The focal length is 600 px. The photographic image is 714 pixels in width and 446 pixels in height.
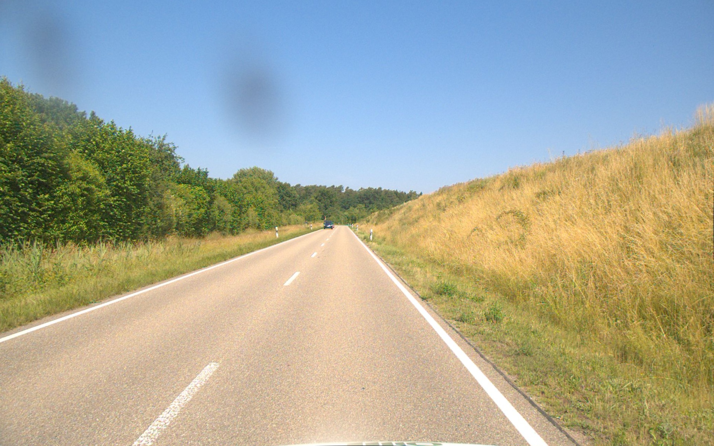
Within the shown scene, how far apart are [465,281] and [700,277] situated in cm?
626

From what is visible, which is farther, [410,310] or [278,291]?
[278,291]

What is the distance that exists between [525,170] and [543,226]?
17616 mm

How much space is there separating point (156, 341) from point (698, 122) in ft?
56.9

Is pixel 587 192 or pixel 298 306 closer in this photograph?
pixel 298 306

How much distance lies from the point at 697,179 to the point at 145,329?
12.4 metres

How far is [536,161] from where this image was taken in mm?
34861

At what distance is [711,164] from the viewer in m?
13.1

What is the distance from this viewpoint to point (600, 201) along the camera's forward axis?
587 inches

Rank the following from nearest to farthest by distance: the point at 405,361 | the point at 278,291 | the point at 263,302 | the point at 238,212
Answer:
1. the point at 405,361
2. the point at 263,302
3. the point at 278,291
4. the point at 238,212

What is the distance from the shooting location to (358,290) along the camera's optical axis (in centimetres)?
1355

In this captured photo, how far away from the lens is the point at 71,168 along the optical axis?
1023 inches

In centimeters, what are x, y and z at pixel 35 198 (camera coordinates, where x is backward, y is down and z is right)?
(-2385, -80, -1301)

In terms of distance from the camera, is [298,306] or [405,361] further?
[298,306]

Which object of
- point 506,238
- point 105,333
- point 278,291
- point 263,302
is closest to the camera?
point 105,333

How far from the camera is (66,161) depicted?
25.8 metres

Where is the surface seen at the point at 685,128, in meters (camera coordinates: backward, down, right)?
(-19.80, -2.86, 10.64)

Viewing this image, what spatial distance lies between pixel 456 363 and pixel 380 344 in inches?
49.4

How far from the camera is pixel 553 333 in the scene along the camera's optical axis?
8.78m

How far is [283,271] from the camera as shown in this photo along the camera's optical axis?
1856 cm

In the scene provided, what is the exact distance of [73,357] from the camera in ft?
21.7

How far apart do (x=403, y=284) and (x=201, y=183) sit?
41131mm

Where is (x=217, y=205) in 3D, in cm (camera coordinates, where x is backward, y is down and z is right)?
(-6057, -132, -1469)
